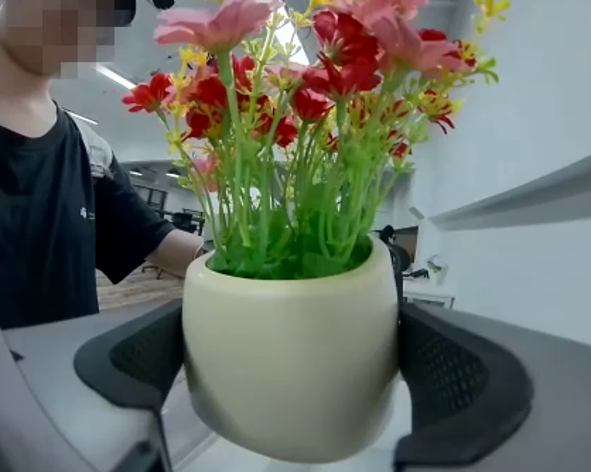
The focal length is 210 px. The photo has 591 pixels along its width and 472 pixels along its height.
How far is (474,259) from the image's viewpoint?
54.76 inches

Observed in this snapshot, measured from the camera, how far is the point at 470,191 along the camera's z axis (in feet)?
4.261

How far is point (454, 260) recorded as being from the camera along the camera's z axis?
5.665 feet

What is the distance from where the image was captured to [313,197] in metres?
0.086

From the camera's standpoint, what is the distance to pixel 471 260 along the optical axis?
4.689 ft
